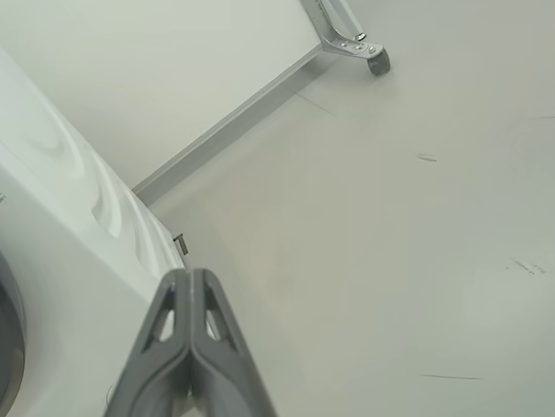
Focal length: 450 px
In the comparison between the surface at (x=273, y=167) and the surface at (x=451, y=218), the closer to the camera is the surface at (x=451, y=218).
Subtracting the depth of the surface at (x=462, y=241) from that of the surface at (x=382, y=176) gives 181 millimetres.
In camera coordinates, the surface at (x=436, y=95) has a depth of 961 millimetres.
The range from the camera to the surface at (x=519, y=377) is 516 millimetres.
The picture puts the surface at (x=69, y=94) at a depth of 1006 millimetres.
